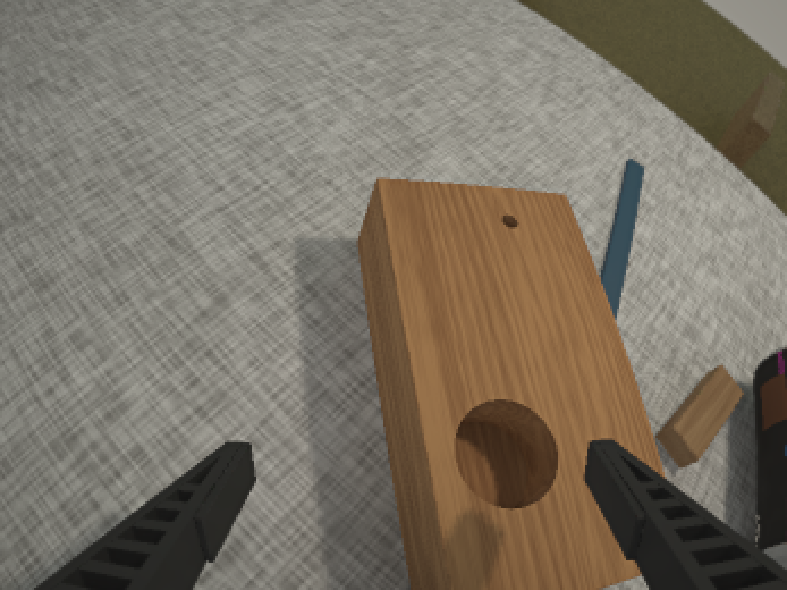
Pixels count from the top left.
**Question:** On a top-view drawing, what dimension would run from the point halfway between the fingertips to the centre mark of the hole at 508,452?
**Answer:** 40 mm

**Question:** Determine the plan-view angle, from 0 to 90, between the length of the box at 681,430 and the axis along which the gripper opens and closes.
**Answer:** 38 deg

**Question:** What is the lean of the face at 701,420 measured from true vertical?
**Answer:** 90 deg

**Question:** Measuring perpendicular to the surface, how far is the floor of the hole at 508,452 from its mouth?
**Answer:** 25 mm

